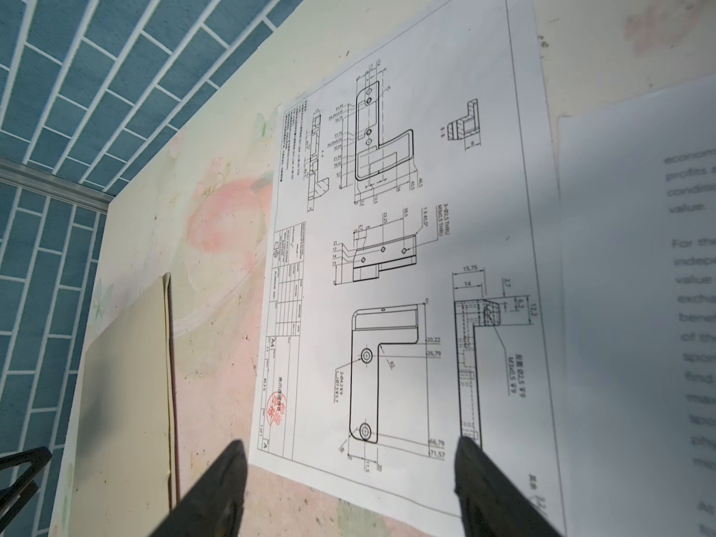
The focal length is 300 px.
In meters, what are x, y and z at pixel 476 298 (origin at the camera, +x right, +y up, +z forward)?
(0.060, -0.014, 0.154)

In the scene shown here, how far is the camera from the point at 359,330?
0.189 metres

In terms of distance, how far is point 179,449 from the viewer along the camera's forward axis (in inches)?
10.90

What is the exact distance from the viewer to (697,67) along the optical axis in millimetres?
128

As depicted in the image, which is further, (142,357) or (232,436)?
(142,357)

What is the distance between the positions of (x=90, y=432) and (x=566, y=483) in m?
0.594

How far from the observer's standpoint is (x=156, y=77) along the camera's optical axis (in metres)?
0.421

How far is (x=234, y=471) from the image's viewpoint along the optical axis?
7.9 cm

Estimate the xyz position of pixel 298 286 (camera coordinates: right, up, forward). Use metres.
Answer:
(-0.046, -0.014, 0.228)

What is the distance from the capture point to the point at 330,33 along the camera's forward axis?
0.919 feet

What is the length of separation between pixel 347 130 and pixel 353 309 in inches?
5.23

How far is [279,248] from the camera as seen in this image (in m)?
0.253

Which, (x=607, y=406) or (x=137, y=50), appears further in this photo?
(x=137, y=50)

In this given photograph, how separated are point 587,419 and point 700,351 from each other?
0.139ft

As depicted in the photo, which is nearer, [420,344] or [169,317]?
[420,344]

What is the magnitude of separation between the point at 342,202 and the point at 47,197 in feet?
2.406

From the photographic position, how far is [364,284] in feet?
0.638

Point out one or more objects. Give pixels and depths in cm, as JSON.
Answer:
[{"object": "folder", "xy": [127, 372], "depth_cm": 38.6}, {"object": "text sheet", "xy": [662, 326], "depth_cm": 11.5}]
